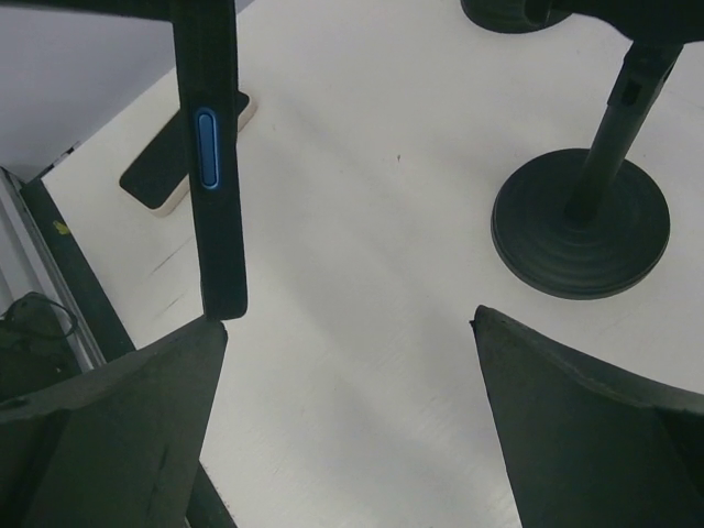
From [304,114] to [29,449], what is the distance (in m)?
0.386

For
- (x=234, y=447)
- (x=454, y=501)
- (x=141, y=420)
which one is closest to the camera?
(x=141, y=420)

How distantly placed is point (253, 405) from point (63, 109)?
18.03 inches

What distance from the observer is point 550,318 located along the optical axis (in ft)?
0.935

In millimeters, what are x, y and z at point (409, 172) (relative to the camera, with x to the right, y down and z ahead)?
(47, -81, 354)

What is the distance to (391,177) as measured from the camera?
0.357m

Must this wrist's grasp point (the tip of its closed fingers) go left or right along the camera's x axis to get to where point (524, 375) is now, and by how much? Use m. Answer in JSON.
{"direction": "right", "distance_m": 0.044}

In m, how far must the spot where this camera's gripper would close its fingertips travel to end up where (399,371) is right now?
0.161

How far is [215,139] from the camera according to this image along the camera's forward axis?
0.099 meters

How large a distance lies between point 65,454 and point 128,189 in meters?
0.400

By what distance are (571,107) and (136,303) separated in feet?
1.309

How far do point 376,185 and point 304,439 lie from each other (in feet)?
0.671

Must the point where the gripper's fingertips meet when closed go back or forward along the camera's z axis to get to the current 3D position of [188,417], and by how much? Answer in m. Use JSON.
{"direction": "back", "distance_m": 0.033}

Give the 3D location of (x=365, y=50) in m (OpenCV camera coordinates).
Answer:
(0.012, -0.215, 0.418)

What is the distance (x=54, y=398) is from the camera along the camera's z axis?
0.078 meters

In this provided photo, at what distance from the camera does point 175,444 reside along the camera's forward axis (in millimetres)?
109

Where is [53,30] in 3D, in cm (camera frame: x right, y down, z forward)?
(-32.8, -26.2, 46.5)

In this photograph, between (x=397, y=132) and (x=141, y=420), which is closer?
(x=141, y=420)

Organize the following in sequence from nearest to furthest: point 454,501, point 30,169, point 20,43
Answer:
point 454,501 < point 20,43 < point 30,169

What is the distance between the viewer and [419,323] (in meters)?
0.306

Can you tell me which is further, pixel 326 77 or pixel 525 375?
pixel 326 77

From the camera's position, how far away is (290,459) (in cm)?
29.4

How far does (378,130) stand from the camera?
0.378m

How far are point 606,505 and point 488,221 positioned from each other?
26.5 centimetres

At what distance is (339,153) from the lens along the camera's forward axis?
37.9 cm

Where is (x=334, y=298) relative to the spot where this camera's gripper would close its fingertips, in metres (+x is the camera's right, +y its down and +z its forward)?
(-0.013, 0.004, 0.180)
